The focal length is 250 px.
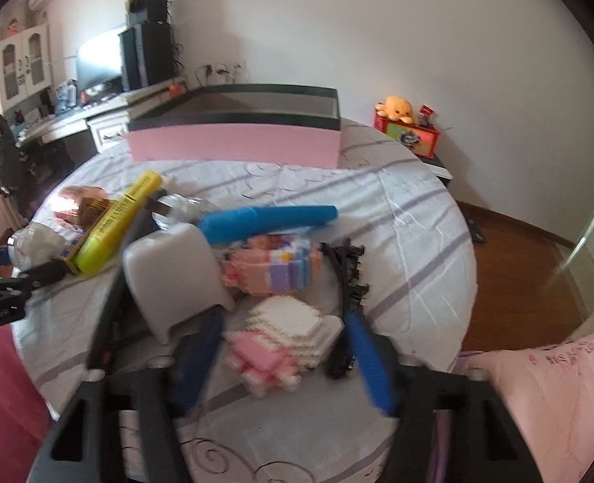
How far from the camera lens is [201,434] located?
84 millimetres

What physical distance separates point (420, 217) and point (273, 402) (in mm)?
197

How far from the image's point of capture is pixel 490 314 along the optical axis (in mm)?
922

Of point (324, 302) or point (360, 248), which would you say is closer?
point (324, 302)

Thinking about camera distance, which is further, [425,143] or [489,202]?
[489,202]

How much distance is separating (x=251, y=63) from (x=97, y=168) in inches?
46.81

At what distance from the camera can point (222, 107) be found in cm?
44.2

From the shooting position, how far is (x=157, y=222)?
134mm

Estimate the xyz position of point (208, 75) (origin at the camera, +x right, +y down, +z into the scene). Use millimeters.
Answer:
(-490, -956, 1126)

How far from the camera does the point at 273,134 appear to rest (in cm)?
25.5

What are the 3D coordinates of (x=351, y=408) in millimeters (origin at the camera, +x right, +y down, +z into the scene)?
(28, 81, 99)

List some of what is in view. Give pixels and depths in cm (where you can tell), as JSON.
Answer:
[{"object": "black hair clip", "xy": [350, 273], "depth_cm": 15.0}, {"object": "white-grey bottle", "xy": [171, 273], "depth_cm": 11.0}, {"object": "blue tube", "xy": [268, 221], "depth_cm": 15.1}, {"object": "open pink box", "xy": [232, 144], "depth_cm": 26.8}, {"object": "pink pillow", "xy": [539, 378]}]

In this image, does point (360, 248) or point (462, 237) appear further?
point (462, 237)

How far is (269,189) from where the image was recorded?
234mm

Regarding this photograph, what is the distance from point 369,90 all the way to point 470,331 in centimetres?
129.8

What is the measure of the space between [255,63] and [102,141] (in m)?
0.898

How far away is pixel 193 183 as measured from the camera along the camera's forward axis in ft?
0.781

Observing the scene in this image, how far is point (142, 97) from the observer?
84.9 centimetres
